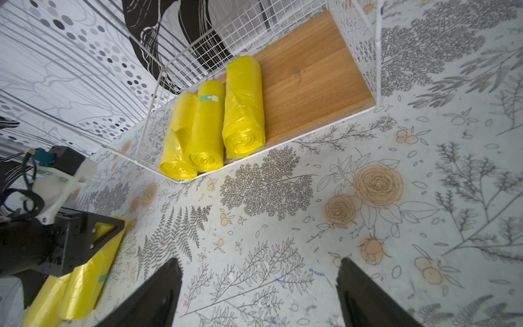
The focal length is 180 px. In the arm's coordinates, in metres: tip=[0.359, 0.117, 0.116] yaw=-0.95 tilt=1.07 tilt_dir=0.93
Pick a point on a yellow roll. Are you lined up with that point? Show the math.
Yellow roll: pixel (244, 121)
Spot straight below the gripper: (311, 273)
Offset right in the picture ≈ -0.043 m
Offset up in the picture ≈ 0.144 m
Picture right, in the arm's axes = (cos(yaw), sin(yaw)) = (cos(-0.95), sin(-0.95)) = (0.582, -0.813)
Picture up, in the arm's axes = (-sin(yaw), cos(yaw)) = (0.813, 0.582)
Move = offset right × picture right + offset up × picture up = -0.043 × (0.582, -0.813) + 0.144 × (0.813, 0.582) = (0.092, 0.119) m
New position = tip + move = (0.359, 0.117) + (0.092, 0.119) = (0.451, 0.236) m
Length of the move = √(0.092² + 0.119²) = 0.150 m
Lined up (within 0.02 m)? 0.150 ≥ 0.02, so no
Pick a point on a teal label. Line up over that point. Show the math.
Teal label: pixel (206, 98)
Spot straight below the gripper: (311, 273)
Offset right in the picture ≈ -0.114 m
Offset up in the picture ≈ 0.214 m
Picture right, in the arm's axes = (cos(yaw), sin(yaw)) = (cos(-0.95), sin(-0.95)) = (0.582, -0.813)
Picture up, in the arm's axes = (-sin(yaw), cos(yaw)) = (0.813, 0.582)
Move = offset right × picture right + offset up × picture up = -0.114 × (0.582, -0.813) + 0.214 × (0.813, 0.582) = (0.108, 0.217) m
New position = tip + move = (0.359, 0.117) + (0.108, 0.217) = (0.467, 0.334) m
Length of the move = √(0.108² + 0.217²) = 0.242 m
Already lined up (within 0.02 m)? 0.242 ≥ 0.02, so no
